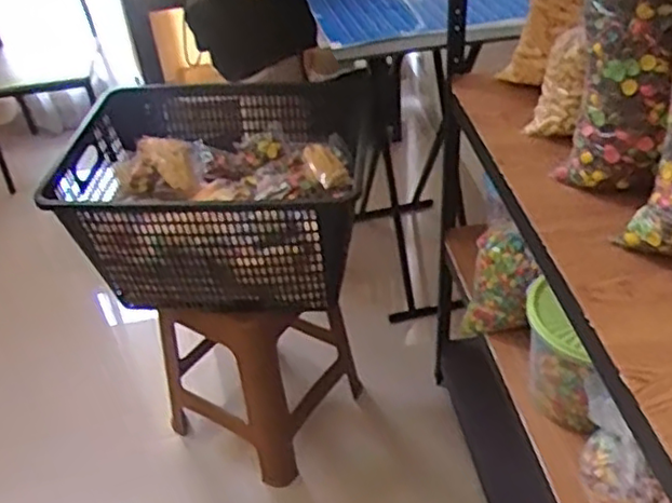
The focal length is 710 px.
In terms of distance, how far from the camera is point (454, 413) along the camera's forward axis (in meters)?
1.784

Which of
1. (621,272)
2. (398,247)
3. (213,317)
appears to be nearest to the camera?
(621,272)

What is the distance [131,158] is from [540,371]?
2.852ft

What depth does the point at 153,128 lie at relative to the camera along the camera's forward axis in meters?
1.602

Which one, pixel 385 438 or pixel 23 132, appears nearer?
pixel 385 438

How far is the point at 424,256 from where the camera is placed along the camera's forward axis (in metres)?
2.604

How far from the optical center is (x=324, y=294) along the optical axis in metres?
1.341

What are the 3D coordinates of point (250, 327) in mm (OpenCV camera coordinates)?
(-172, 153, 1430)

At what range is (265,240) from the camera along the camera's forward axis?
4.016 feet

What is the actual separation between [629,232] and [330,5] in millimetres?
964

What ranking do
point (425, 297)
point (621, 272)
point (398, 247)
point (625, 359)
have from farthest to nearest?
point (425, 297) → point (398, 247) → point (621, 272) → point (625, 359)

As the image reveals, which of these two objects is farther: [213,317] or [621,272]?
[213,317]

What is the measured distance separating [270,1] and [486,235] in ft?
2.502

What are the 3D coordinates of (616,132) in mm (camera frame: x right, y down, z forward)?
(372, -158, 944)

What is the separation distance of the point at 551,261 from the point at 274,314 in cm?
64.3

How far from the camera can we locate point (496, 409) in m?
1.684

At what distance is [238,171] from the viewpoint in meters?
1.500

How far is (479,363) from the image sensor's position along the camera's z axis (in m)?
1.722

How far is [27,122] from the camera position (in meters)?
2.458

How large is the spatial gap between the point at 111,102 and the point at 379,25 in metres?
0.666

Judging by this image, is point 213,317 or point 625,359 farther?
point 213,317

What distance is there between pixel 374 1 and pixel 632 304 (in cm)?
108.0

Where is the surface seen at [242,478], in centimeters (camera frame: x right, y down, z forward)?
(-24.1, 58.6, 183.4)
